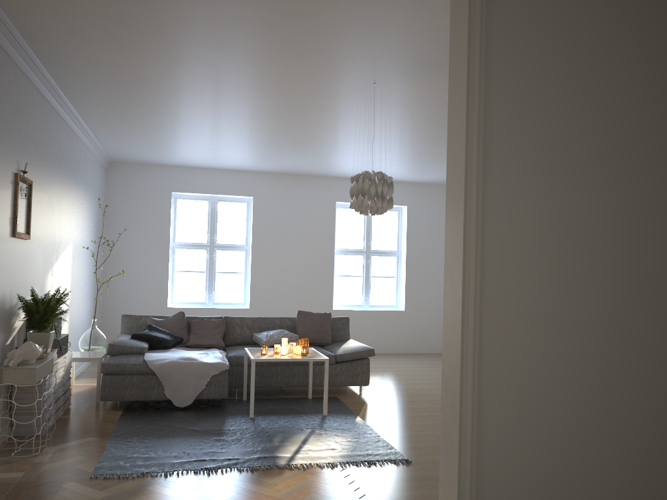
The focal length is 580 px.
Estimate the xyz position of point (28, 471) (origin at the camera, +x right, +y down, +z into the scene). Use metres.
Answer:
(-1.84, 1.28, 3.48)

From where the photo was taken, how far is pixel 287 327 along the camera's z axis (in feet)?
21.7

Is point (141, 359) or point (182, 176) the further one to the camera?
point (182, 176)

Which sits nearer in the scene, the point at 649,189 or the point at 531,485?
the point at 531,485

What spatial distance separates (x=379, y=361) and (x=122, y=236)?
4.16 m

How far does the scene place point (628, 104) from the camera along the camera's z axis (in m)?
2.07

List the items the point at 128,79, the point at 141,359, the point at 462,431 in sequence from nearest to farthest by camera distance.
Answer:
the point at 462,431
the point at 128,79
the point at 141,359

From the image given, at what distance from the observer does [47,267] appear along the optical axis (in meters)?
5.21

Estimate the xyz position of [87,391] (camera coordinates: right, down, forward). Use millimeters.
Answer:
(-2455, 1323, 5767)

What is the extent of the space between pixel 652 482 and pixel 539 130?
131 centimetres

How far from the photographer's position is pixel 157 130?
642cm

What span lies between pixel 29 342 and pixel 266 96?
2737mm

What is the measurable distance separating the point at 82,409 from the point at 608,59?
480 cm

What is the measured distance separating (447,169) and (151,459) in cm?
284

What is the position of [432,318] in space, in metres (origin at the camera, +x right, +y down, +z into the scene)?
(1.64, 0.98, 9.51)

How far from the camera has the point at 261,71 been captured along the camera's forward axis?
4.44 m

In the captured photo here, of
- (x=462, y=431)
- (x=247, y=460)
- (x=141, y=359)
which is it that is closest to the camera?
(x=462, y=431)

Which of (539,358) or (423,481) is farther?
(423,481)

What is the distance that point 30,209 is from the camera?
4554 millimetres

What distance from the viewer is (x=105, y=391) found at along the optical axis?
4960mm

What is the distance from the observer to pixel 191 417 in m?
4.85

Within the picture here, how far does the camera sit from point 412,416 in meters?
5.12

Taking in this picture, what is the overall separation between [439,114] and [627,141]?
3554 mm
